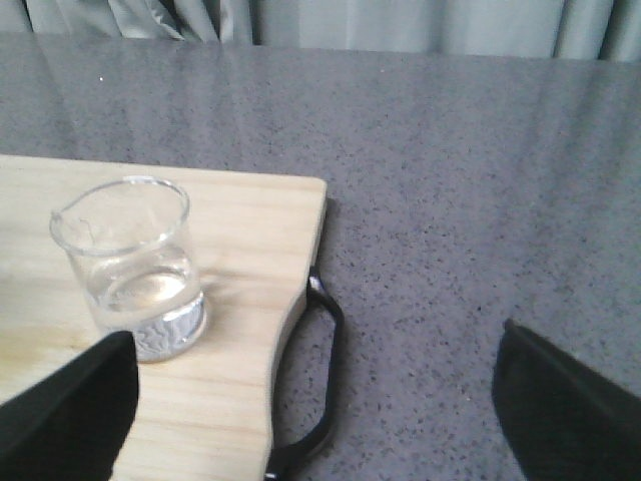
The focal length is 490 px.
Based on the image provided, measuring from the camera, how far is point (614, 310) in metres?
0.250

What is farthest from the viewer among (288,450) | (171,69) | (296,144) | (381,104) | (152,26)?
(152,26)

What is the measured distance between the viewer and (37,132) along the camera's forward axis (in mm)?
406

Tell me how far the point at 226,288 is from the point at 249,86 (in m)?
0.308

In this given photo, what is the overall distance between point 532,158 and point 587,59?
262mm

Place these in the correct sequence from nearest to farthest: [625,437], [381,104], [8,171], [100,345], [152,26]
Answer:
[625,437] → [100,345] → [8,171] → [381,104] → [152,26]

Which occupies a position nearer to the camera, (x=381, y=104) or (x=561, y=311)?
(x=561, y=311)

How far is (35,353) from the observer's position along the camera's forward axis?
205 mm

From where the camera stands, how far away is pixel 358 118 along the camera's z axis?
432 millimetres

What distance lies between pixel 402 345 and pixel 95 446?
164 millimetres

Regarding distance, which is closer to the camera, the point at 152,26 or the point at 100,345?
the point at 100,345

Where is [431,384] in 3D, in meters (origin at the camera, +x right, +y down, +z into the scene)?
(0.047, 0.067, 0.214)

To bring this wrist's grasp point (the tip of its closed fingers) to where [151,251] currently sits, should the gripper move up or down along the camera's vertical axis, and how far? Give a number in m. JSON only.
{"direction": "up", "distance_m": 0.024}

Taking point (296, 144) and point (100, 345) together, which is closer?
point (100, 345)

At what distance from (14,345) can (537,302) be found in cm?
24.5

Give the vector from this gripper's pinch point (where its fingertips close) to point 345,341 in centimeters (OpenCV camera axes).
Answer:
(0.9, 2.1, 11.6)

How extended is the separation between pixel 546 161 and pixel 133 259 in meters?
0.312

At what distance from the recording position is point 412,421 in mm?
200

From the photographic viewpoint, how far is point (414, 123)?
0.425 metres

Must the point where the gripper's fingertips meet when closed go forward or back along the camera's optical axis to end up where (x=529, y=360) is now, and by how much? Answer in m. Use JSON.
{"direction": "back", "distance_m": 0.021}

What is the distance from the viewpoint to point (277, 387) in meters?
0.213

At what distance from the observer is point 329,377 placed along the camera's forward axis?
203 millimetres

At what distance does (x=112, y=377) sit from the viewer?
93mm

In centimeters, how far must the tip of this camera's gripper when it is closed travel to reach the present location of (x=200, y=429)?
8.5

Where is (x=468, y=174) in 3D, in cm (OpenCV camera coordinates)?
(10.4, -4.0, 35.6)

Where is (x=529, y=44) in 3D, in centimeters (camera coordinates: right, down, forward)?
(23.2, -20.9, 55.8)

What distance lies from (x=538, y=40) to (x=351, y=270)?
0.428m
